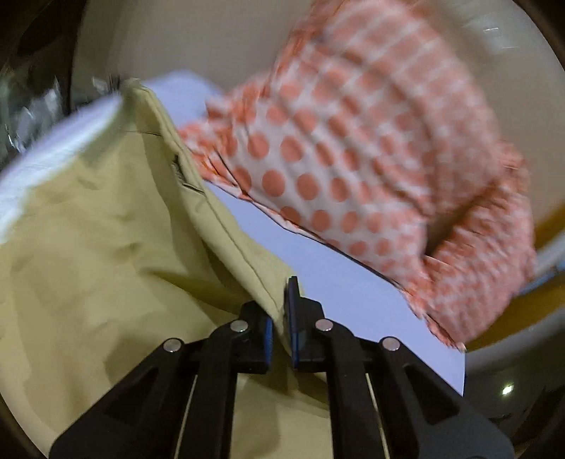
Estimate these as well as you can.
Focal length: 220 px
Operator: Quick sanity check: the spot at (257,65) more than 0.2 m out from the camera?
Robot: yes
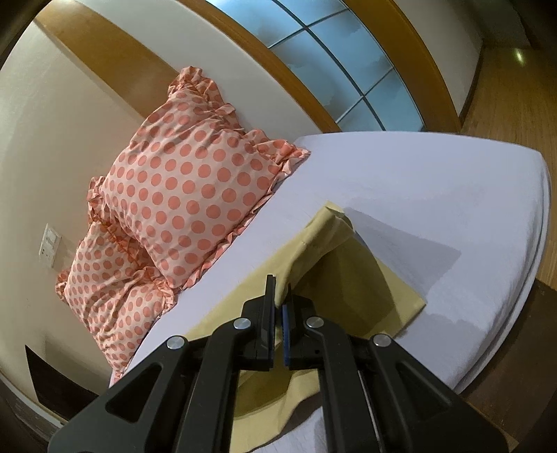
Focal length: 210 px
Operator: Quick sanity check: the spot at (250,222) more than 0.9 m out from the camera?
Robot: no
